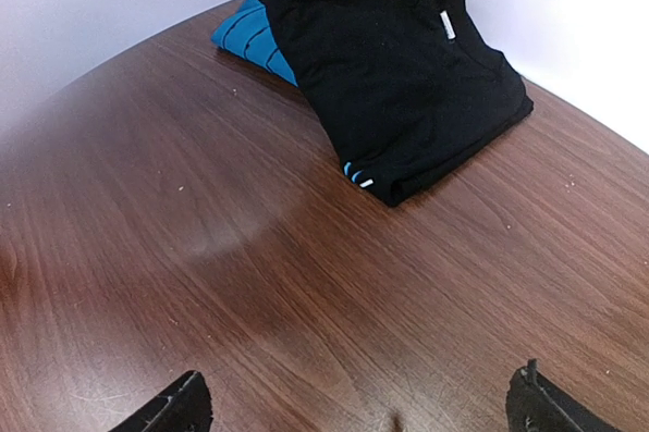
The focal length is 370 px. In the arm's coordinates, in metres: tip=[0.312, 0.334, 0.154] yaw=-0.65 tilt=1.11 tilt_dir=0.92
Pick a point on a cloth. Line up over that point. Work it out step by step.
Cloth: pixel (407, 89)
Where the gripper would land: (360, 431)
Offset right in the picture ≈ 0.049 m
Offset up in the picture ≈ 0.273 m
Picture right, in the arm's axes = (cos(yaw), sin(yaw)) = (cos(-0.65), sin(-0.65)) = (0.796, -0.605)
Picture up, in the arm's axes = (-sin(yaw), cos(yaw)) = (0.605, 0.796)
Move = offset right × picture right + offset up × picture up = 0.049 × (0.796, -0.605) + 0.273 × (0.605, 0.796) = (0.204, 0.188) m
Goal = tip + move = (0.312, 0.334) + (0.204, 0.188) = (0.516, 0.522) m
Distance to move = √(0.204² + 0.188²) = 0.277 m
Lined up already (within 0.02 m)? 0.277 ≥ 0.02, so no
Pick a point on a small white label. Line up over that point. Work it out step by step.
Small white label: pixel (443, 15)
Where the gripper would land: (360, 431)
Offset right in the picture ≈ 0.094 m
Offset up in the picture ≈ 0.351 m
Picture right, in the arm's axes = (cos(yaw), sin(yaw)) = (cos(-0.65), sin(-0.65)) = (0.796, -0.605)
Picture up, in the arm's axes = (-sin(yaw), cos(yaw)) = (0.605, 0.796)
Move = offset right × picture right + offset up × picture up = 0.094 × (0.796, -0.605) + 0.351 × (0.605, 0.796) = (0.287, 0.223) m
Goal = tip + move = (0.312, 0.334) + (0.287, 0.223) = (0.599, 0.557) m
Distance to move = √(0.287² + 0.223²) = 0.363 m
Lined up already (within 0.02 m)? 0.363 ≥ 0.02, so no
